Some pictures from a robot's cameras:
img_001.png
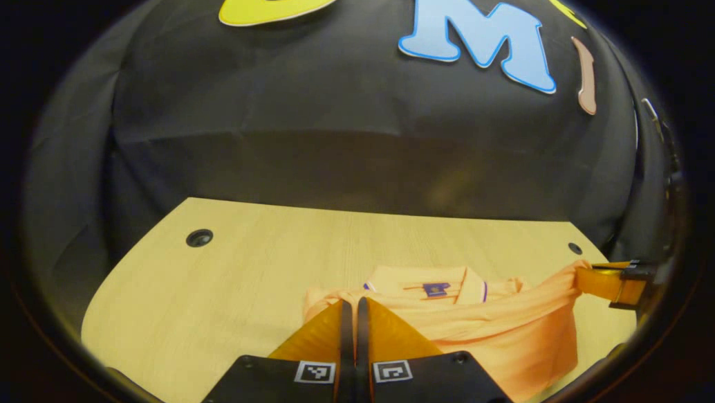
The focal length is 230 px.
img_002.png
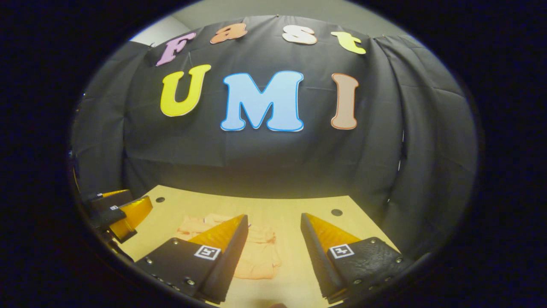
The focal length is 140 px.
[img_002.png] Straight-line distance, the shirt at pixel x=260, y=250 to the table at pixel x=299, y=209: 281 mm.
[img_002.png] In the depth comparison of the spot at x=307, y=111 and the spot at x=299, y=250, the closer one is the spot at x=299, y=250.
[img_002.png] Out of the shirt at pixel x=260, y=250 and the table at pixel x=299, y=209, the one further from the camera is the table.
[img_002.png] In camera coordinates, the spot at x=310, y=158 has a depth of 591 mm.
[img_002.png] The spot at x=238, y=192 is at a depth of 628 mm.
